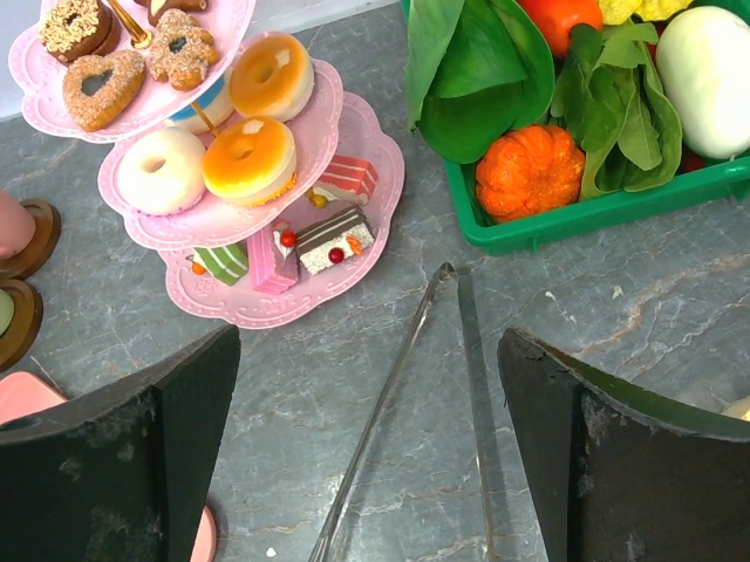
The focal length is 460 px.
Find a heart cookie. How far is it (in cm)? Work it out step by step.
Pixel: (100, 84)
Edge pixels: (70, 114), (134, 50)
Apparent size = sqrt((134 - 70)**2 + (114 - 50)**2) = 91 px
Real size ~ 5.0 cm
Distance = focal length * real size / apparent size = 460 * 5.0 / 91 = 25.3 cm
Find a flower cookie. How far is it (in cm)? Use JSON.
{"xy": [183, 53], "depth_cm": 24.7}
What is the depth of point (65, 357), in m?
0.47
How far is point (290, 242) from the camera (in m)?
0.40
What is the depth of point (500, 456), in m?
0.32
